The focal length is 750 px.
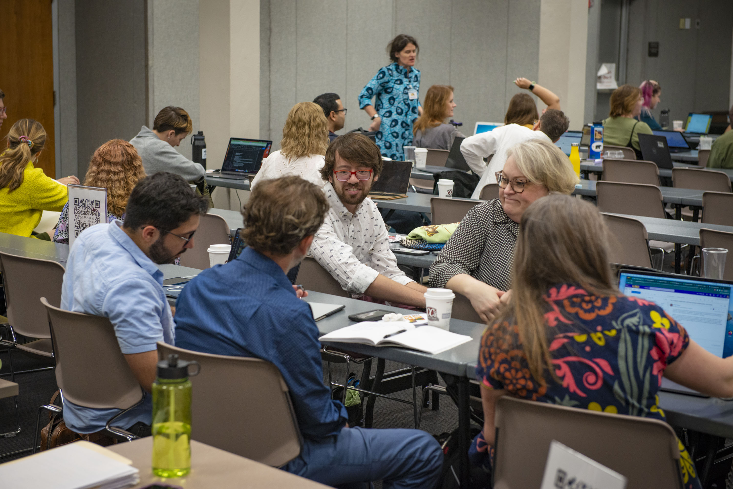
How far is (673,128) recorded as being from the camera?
43.3 ft

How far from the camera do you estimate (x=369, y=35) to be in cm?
975

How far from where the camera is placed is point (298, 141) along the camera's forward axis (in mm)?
4551

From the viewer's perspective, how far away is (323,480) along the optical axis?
6.02 ft

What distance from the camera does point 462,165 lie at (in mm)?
6191

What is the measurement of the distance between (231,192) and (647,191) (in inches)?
196

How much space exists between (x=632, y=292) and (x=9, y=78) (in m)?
7.01

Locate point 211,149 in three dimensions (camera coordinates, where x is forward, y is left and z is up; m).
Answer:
(7.97, 1.65, 1.01)

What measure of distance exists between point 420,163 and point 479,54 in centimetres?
482

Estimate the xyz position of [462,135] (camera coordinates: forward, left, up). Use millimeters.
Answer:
(7102, -912, 1038)

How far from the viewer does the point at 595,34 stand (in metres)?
13.0

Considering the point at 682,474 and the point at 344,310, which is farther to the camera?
the point at 344,310

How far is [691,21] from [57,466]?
15747 mm

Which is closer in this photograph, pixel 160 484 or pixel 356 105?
pixel 160 484

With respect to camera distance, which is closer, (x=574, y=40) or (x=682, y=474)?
(x=682, y=474)

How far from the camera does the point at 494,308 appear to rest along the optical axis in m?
2.47

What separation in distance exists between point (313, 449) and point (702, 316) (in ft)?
3.35

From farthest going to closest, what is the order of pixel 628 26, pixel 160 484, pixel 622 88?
1. pixel 628 26
2. pixel 622 88
3. pixel 160 484

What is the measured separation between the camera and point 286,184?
1913 millimetres

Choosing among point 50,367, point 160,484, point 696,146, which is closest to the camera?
point 160,484

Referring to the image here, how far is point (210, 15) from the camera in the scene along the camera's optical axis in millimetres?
7863

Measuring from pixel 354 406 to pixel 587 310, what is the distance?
158cm

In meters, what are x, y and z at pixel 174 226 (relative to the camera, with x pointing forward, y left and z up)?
(2.19, 0.56, 0.05)
